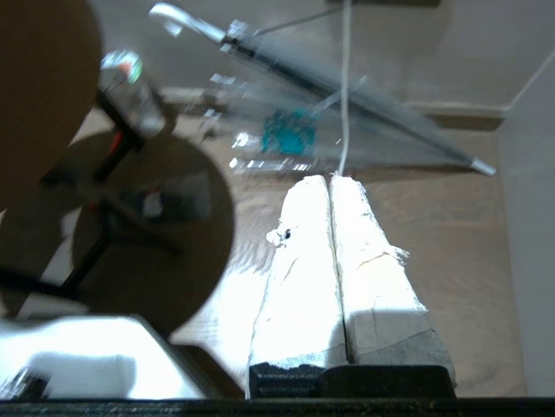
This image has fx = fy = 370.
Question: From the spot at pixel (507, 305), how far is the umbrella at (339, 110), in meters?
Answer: 0.498

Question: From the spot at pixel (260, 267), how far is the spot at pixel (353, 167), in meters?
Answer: 0.282

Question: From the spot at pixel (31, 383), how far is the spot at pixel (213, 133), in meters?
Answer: 0.588

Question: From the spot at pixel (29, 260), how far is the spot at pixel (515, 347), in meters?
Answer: 1.008

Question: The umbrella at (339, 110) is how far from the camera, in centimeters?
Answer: 63.8

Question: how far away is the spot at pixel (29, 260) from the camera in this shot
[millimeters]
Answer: 819

